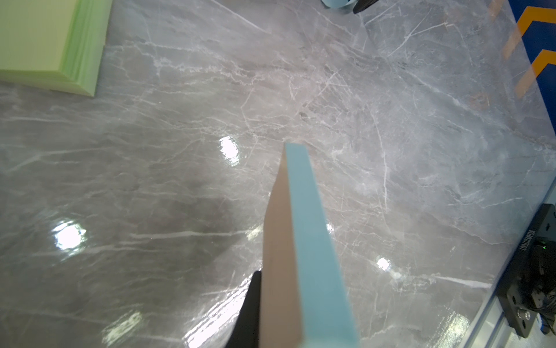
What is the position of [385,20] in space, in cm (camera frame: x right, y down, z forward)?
(12.5, -15.5, 21.3)

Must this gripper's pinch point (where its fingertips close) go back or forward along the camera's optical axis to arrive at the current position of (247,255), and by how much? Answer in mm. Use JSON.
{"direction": "forward", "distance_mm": 41}

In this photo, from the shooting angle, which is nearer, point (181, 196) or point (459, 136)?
point (181, 196)

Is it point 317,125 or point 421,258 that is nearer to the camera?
point 317,125

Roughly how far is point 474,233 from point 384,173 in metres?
0.162

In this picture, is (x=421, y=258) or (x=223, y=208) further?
(x=421, y=258)

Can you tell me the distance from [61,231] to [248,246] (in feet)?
0.337

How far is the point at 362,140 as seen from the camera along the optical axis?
186 mm

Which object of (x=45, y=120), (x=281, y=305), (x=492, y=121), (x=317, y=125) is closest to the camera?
(x=281, y=305)

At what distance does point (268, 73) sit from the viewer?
0.155 meters

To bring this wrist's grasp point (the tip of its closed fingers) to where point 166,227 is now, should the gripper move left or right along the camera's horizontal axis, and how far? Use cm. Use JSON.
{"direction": "left", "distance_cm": 6.5}

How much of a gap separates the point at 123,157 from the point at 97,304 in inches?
2.99

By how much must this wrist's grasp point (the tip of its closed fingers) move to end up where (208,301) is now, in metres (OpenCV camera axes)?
(-0.041, 0.028, 0.029)

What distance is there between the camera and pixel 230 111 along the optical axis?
0.462 ft

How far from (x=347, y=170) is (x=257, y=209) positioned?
0.089m

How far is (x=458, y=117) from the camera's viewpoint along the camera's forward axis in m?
0.248

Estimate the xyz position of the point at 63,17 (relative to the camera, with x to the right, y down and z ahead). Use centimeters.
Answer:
(-9.8, -6.8, 9.2)

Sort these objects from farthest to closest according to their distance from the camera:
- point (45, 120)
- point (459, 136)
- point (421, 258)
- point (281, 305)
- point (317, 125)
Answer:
1. point (459, 136)
2. point (421, 258)
3. point (317, 125)
4. point (45, 120)
5. point (281, 305)

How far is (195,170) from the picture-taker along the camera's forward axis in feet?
0.422

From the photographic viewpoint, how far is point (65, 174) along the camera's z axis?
105 mm

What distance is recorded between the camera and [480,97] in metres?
0.273

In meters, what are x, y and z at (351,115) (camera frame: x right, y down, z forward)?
(0.074, -0.049, 0.183)

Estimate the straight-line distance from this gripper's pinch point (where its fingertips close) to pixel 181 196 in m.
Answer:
0.074

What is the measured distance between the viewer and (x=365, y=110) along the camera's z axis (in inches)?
7.49

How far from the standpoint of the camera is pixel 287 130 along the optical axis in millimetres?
156

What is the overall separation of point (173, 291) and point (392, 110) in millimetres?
242

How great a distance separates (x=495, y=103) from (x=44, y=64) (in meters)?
0.482
